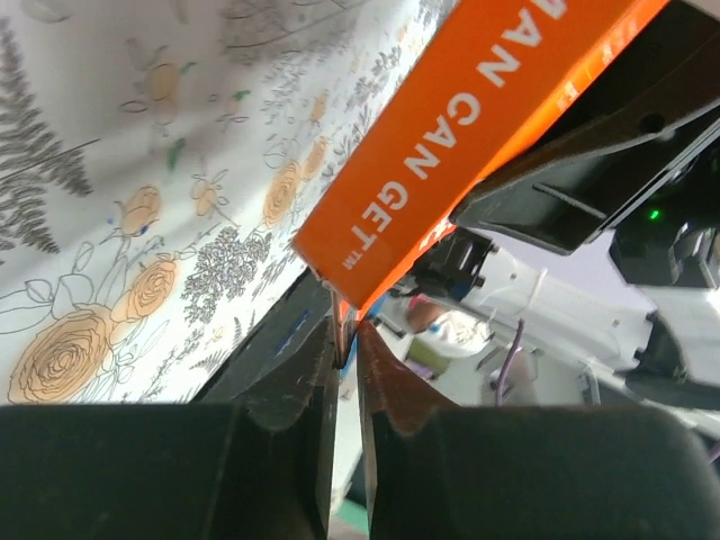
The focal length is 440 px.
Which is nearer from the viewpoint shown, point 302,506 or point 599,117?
point 302,506

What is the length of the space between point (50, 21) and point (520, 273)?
48.8 centimetres

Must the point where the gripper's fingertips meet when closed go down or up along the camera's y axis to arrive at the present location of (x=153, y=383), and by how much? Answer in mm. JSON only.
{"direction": "down", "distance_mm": 36}

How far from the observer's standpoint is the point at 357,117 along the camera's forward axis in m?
0.33

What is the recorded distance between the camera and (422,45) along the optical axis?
0.41 metres

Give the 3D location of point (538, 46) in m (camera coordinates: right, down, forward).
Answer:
(0.047, -0.057, 0.110)

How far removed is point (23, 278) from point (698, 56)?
23.9 cm

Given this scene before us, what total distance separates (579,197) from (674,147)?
39mm

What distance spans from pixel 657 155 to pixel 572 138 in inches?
1.75

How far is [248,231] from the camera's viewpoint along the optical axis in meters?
0.24

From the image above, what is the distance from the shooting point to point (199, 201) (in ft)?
0.61

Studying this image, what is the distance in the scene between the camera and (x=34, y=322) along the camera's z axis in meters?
0.13

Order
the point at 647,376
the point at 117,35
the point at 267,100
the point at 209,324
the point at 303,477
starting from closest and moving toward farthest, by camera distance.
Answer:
the point at 303,477 → the point at 117,35 → the point at 267,100 → the point at 209,324 → the point at 647,376

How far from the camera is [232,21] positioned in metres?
0.15

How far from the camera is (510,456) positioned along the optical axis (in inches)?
1.21

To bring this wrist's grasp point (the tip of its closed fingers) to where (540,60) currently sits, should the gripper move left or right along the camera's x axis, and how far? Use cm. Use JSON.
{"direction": "right", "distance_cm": 5.0}

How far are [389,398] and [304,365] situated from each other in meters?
0.03

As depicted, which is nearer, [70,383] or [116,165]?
[116,165]

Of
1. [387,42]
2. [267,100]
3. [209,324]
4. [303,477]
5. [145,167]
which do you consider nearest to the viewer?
[303,477]

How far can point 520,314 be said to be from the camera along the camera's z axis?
510mm

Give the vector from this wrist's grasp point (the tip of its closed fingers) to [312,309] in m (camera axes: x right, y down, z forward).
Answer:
(-0.041, 0.021, 0.327)

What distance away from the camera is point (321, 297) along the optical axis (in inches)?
19.35

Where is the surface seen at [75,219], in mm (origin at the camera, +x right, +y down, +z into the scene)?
(-81, -16, 128)

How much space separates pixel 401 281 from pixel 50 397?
42.7 cm

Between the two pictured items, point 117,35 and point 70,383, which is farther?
point 70,383

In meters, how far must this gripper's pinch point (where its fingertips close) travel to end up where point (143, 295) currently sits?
0.09

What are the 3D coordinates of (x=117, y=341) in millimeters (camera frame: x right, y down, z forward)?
(-93, 27, 174)
